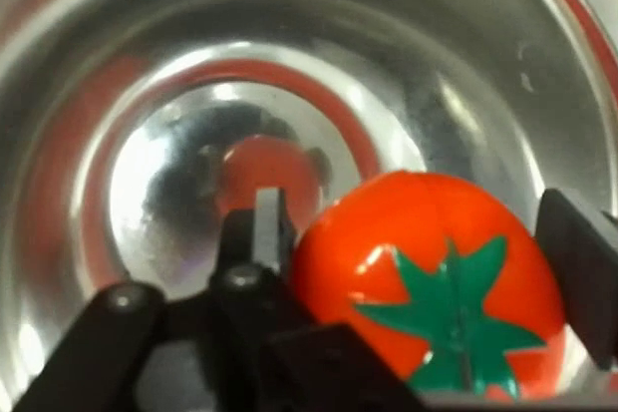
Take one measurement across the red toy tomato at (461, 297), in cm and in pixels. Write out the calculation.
True size ≈ 5.4 cm
Edges: (332, 206), (557, 365)
Size in pixels = sqrt((557 - 332)^2 + (365 - 206)^2) = 276 px
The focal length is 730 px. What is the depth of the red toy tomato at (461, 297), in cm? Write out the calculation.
Distance from the camera = focal length * true size / size in pixels = 730 * 5.4 / 276 = 14.3 cm
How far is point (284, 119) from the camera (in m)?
0.22
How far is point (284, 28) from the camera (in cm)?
21.4
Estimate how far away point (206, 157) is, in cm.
22.0
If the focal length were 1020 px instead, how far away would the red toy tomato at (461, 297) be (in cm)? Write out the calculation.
Distance from the camera = focal length * true size / size in pixels = 1020 * 5.4 / 276 = 20.0 cm
